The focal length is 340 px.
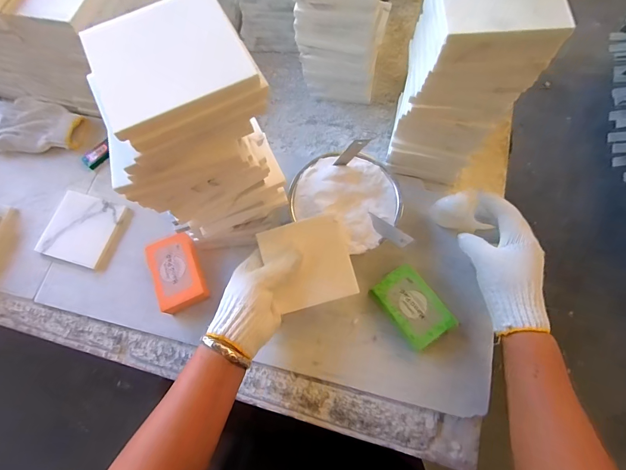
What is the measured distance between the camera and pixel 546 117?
1645 millimetres

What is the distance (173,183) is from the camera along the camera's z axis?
0.910ft

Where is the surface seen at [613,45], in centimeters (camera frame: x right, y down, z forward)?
(125.5, -79.0, 142.5)

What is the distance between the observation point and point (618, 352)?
4.029 ft

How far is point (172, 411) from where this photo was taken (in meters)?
0.326

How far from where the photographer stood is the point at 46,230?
0.508 m

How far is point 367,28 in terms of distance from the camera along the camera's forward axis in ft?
1.487

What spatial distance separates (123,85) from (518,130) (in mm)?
1983

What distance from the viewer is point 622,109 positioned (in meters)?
1.333

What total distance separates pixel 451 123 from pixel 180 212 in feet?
1.020

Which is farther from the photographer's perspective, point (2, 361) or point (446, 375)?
point (2, 361)

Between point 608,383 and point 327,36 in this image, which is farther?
point 608,383

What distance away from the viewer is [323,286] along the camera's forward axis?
0.406 m

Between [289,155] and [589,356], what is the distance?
1367mm

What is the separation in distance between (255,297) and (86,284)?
289mm

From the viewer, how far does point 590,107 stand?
57.59 inches

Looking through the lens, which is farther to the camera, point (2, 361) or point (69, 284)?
point (2, 361)

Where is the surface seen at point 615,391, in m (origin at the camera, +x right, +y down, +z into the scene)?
(1.081, 0.559, 1.221)

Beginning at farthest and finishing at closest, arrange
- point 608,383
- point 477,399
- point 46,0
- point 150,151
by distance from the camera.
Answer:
point 608,383, point 46,0, point 477,399, point 150,151

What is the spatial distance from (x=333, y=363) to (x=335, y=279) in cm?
11.3

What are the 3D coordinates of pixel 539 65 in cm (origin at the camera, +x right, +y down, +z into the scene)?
(20.4, -15.2, 30.7)

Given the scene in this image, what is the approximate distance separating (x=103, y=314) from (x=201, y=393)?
233mm

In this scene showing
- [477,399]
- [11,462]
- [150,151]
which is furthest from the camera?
[11,462]
